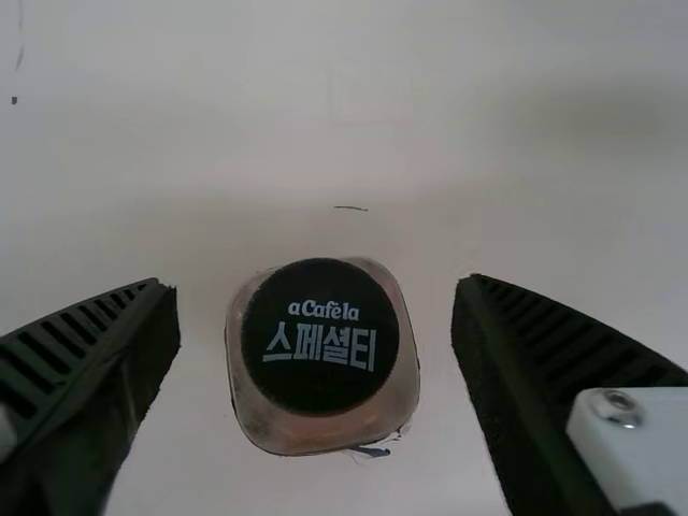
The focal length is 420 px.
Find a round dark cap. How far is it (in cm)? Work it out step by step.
Pixel: (320, 327)
Edge pixels: (241, 337), (398, 337)
Size in pixels = 398 - 241 = 157 px
Actual size: about 3.8 cm
Depth = focal length * actual size / size in pixels = 420 * 3.8 / 157 = 10.2 cm
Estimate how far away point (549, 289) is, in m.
0.277
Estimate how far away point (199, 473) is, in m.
0.237
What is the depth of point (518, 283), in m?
0.278
